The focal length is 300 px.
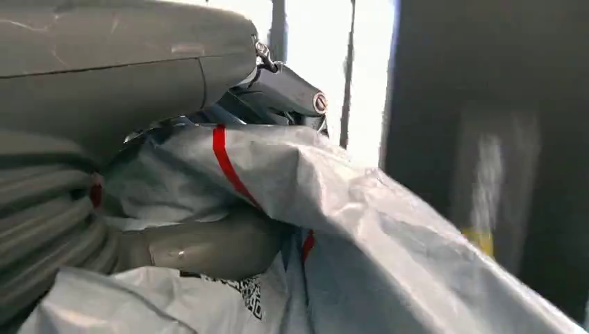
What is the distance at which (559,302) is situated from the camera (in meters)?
0.138

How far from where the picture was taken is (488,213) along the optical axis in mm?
142

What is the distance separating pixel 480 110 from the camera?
0.462 ft

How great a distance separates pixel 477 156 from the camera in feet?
0.466

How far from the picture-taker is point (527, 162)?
137mm

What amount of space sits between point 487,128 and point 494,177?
2.3 centimetres

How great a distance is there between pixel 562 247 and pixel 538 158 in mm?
43

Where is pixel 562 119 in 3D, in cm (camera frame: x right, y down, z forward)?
(12.0, -2.2, 13.3)

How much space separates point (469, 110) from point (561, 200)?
0.058 m

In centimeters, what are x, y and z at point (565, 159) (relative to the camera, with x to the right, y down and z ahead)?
(12.1, -0.4, 13.4)

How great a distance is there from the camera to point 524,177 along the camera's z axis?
0.138m

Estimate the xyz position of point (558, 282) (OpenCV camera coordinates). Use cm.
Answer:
(12.2, 5.3, 13.7)

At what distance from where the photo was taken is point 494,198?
0.141 m

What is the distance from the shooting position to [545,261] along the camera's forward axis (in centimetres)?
13.8

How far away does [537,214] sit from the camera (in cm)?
13.8
